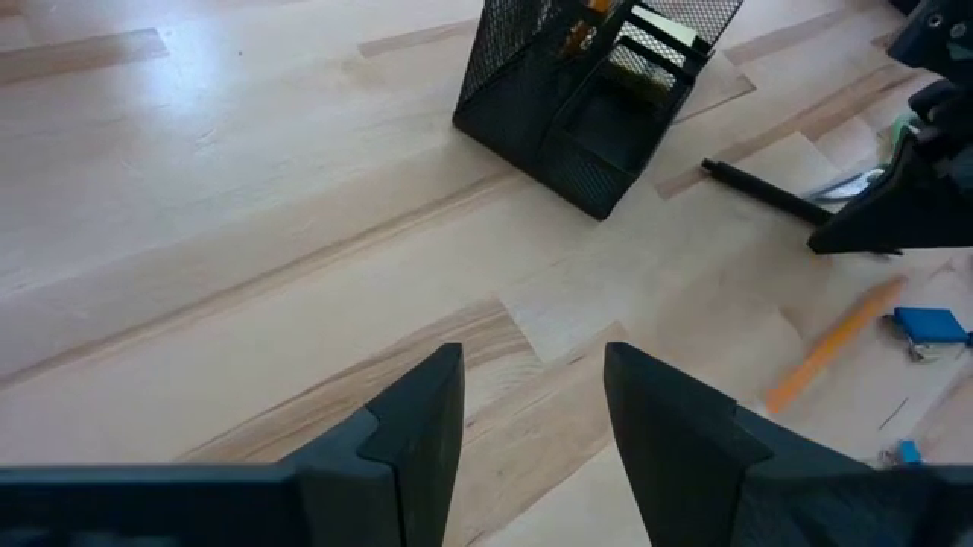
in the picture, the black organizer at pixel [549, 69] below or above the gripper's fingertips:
Above.
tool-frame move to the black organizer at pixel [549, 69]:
2.7 cm to the right, 7.4 cm up, 24.8 cm forward.
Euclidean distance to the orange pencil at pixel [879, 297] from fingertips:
30.1 cm.
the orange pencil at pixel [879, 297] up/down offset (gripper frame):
5.9 cm down.
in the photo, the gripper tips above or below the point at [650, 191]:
Below.
